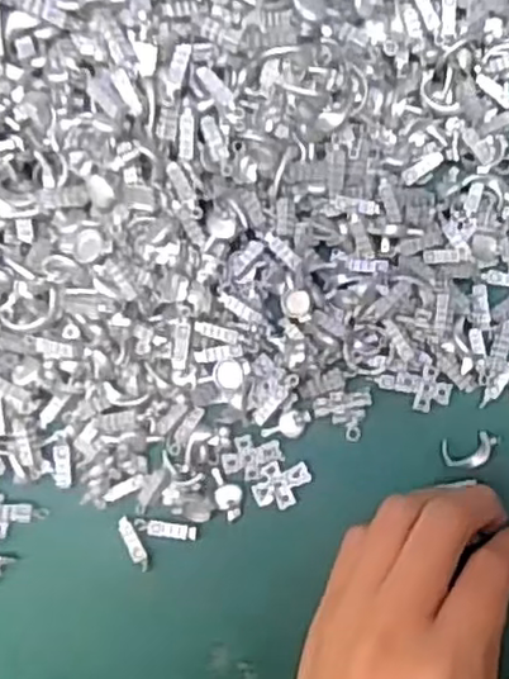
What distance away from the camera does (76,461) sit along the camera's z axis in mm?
307

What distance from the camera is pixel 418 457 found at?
28.9 centimetres

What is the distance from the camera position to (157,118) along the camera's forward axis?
279mm

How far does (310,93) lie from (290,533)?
15.4cm

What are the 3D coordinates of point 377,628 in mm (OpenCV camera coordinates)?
(36, 84, 231)

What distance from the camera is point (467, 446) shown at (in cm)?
28.5

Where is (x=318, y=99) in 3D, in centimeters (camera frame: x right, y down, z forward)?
(2.3, -8.1, 27.9)

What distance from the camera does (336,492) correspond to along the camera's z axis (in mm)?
295

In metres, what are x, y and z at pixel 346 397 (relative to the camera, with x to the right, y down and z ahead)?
(0.034, 0.021, 0.291)

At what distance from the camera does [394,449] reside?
0.956 ft

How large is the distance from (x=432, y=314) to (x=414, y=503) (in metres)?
0.07

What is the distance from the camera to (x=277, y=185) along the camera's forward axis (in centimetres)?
29.5

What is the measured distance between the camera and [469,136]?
29.0cm

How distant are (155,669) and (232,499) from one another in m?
0.07

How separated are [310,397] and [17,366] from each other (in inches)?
4.05

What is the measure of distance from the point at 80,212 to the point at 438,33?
0.14m

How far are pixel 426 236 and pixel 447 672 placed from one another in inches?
5.75

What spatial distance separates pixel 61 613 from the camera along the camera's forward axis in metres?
0.31
